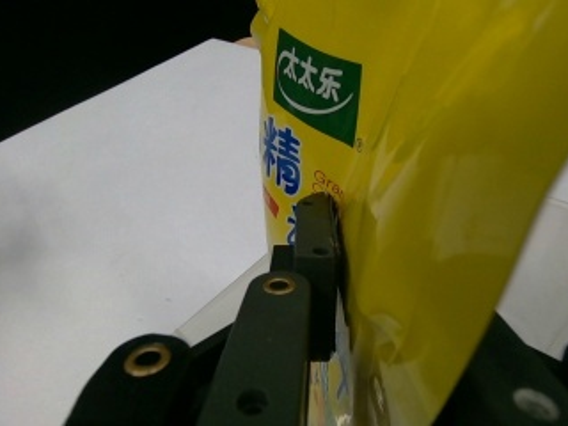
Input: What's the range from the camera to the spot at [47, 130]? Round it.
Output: Around 51 cm
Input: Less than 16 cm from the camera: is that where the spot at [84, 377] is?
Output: No
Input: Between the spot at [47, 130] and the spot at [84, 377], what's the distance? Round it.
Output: Around 38 cm
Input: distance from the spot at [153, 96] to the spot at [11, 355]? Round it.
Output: Around 36 cm
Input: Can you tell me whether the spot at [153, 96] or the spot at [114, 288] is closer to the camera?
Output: The spot at [114, 288]
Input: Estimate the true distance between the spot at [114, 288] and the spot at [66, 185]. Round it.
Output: Around 17 cm
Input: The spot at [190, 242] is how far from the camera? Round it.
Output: Around 32 cm
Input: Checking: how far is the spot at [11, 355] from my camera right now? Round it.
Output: Around 27 cm
